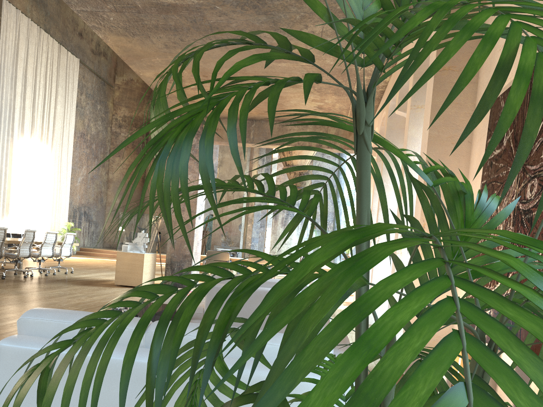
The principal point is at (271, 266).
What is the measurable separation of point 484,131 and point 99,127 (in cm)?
2282

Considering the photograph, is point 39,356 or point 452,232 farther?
point 39,356

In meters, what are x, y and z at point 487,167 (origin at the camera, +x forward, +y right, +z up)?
(3.50, 1.62, 0.75)

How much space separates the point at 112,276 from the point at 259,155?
7.13m

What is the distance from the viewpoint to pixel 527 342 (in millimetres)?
1205

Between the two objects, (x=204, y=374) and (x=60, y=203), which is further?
(x=60, y=203)

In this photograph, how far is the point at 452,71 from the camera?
13.5 ft

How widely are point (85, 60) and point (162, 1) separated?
18584 mm

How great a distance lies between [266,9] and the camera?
5481mm

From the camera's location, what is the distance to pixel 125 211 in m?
0.67

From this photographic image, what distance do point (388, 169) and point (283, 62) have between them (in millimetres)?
6621

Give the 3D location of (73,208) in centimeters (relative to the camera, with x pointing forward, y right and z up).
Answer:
(2154, -916, 270)

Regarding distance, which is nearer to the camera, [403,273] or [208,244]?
[403,273]

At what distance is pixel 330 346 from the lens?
1.00ft

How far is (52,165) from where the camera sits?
63.0 ft

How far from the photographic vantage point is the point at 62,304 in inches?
262

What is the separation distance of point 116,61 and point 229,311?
27580mm

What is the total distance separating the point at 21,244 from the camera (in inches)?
379

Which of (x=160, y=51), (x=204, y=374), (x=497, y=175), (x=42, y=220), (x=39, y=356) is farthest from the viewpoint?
(x=42, y=220)

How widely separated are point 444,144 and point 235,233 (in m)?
13.6

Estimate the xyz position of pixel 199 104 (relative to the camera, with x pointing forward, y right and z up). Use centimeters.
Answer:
(67, -10, 23)

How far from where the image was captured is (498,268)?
755 millimetres

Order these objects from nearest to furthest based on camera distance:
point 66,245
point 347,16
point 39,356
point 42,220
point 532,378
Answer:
point 532,378 < point 347,16 < point 39,356 < point 66,245 < point 42,220
